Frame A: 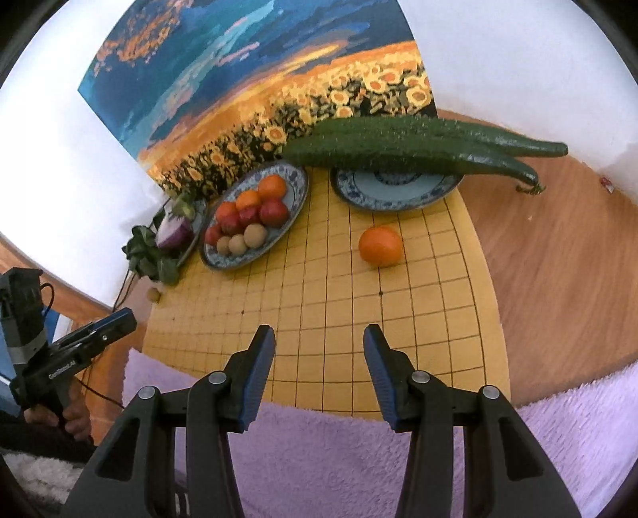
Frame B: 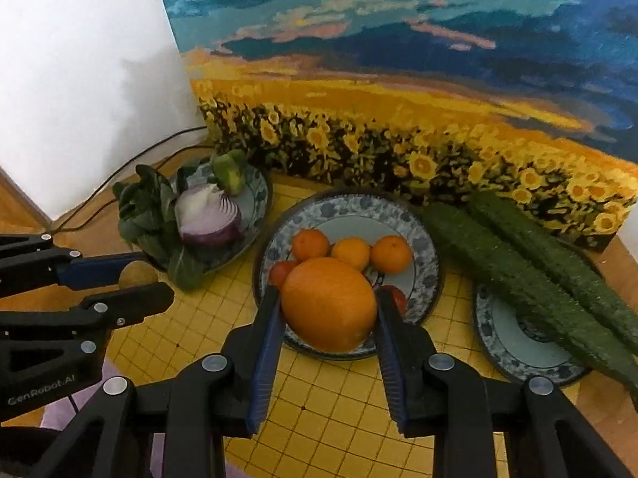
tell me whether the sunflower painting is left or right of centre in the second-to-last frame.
left
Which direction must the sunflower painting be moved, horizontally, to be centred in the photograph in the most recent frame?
left
